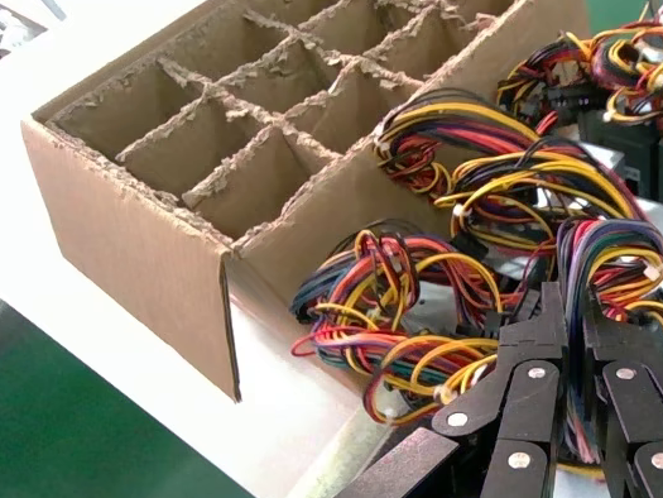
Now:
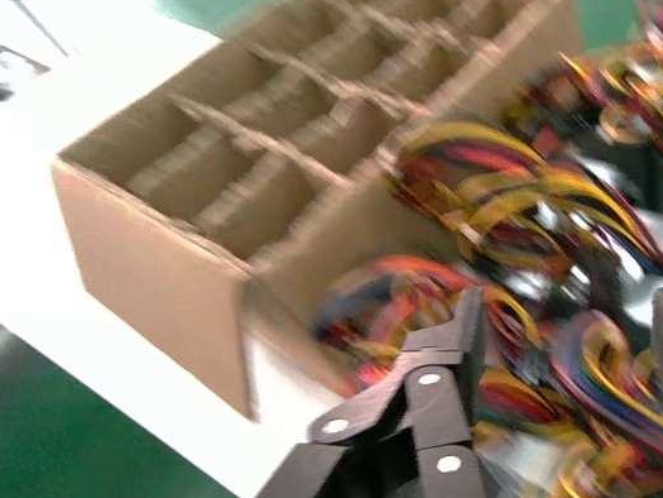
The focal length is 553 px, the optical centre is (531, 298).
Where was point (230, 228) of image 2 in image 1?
[213, 199]
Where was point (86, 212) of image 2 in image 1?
[61, 177]
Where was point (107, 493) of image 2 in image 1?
[99, 460]
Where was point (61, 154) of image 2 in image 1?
[34, 114]
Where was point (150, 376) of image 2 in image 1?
[136, 347]
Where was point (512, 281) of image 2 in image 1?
[497, 261]
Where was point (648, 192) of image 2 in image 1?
[651, 180]
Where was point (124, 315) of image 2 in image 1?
[104, 285]
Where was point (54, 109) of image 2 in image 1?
[44, 69]
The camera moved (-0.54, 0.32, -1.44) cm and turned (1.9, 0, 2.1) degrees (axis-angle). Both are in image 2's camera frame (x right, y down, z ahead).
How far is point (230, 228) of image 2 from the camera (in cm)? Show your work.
Same point in image 1: (213, 199)
Lens distortion: small
Corrected for the turn = (213, 199) rotated by (-1.9, 0, -2.1) degrees = (212, 229)
Parallax in x = 212 - 230 = -18 px
Pixels from centre = 212 - 531 = -319 px
Depth = (focal length * move right - pixels from centre * move ahead) / parallax = (553 * (-0.54) - (-319) * (-1.44)) / (-18) = (-298.62 - 459.36) / (-18) = -757.98 / (-18) = 42.1 cm
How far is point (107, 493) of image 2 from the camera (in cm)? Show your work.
Same point in image 1: (99, 460)
Lens distortion: small
Corrected for the turn = (99, 460) rotated by (-1.9, 0, -2.1) degrees = (101, 496)
Parallax in x = 101 - 107 = -6 px, too small to triangulate
Depth ~ 140.1 cm
